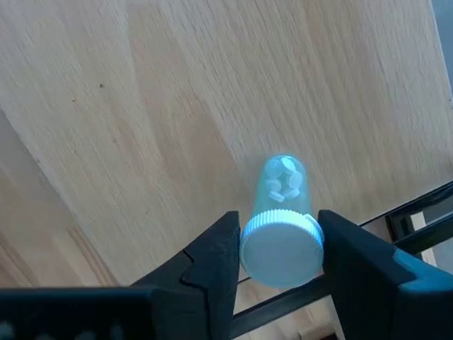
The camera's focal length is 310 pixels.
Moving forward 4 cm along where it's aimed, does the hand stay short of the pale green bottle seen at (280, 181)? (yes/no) No
